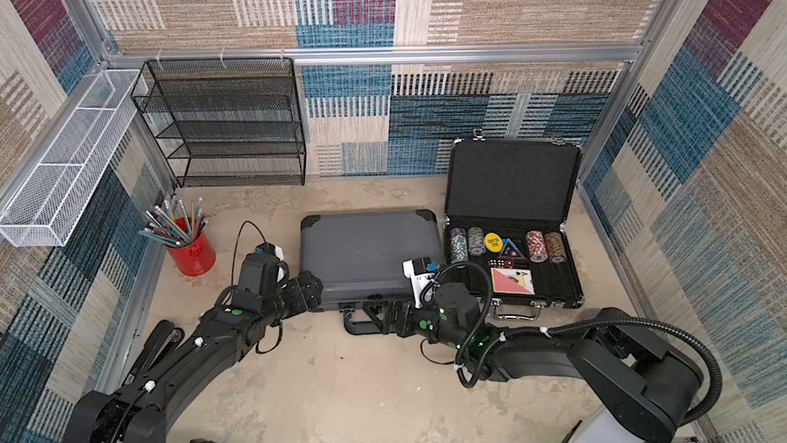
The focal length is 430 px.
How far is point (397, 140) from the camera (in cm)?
118.1
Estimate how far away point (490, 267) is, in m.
1.01
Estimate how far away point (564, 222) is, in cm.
105.9
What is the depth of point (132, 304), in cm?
104.1
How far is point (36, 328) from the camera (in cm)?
75.6
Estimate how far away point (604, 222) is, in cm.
116.4
